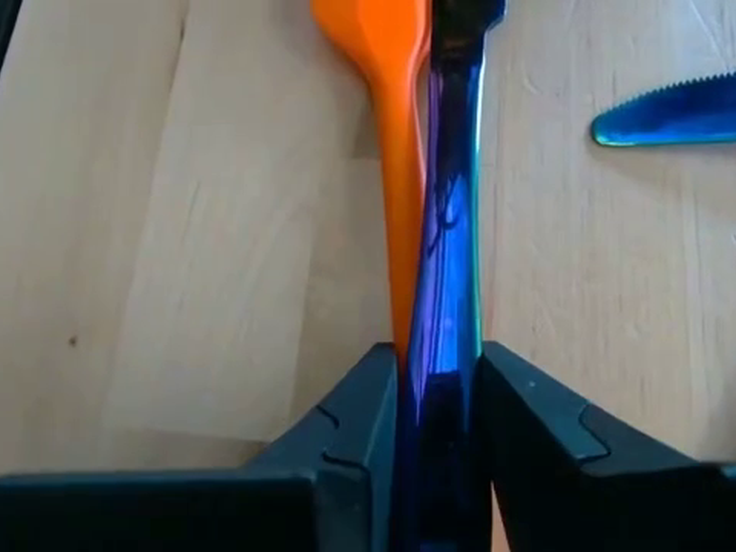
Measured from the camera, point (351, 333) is 10.9 centimetres away.
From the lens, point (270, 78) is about 12.5 centimetres away.
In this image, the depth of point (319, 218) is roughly 11.5 centimetres.
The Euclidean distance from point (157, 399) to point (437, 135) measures 8.3 centimetres.
